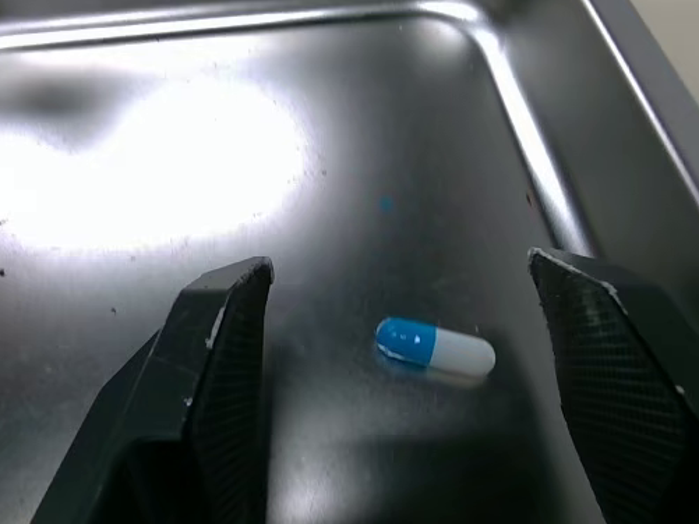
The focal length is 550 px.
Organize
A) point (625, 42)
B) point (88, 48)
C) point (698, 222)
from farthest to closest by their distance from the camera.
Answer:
point (88, 48)
point (625, 42)
point (698, 222)

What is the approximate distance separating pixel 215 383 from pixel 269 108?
91 millimetres

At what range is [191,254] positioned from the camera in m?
0.117

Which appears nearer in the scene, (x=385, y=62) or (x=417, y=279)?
(x=417, y=279)

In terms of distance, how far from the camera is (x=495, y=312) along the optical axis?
0.111 metres

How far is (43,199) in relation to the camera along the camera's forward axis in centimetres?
12.3

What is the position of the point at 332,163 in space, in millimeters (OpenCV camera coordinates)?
(-4, -24, 130)

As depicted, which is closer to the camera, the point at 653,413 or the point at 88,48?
the point at 653,413

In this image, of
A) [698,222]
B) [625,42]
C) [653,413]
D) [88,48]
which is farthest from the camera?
[88,48]

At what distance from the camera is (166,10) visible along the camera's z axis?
0.153 metres

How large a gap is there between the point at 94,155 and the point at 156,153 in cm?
1.5

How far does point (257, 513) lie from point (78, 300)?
5.5cm

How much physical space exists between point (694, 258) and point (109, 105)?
0.137 m

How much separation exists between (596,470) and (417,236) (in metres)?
0.058

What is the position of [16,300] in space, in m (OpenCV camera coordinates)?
(-0.068, 0.008, 0.110)

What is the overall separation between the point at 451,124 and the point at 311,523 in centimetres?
9.7

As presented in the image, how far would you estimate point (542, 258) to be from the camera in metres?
0.100

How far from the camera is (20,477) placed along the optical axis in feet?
0.305

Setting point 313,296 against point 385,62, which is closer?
point 313,296

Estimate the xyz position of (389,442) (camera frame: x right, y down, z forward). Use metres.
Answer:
(0.007, 0.032, 0.099)

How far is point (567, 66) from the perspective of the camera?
5.02 inches

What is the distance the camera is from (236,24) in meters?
0.154

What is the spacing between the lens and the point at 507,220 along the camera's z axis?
123 mm
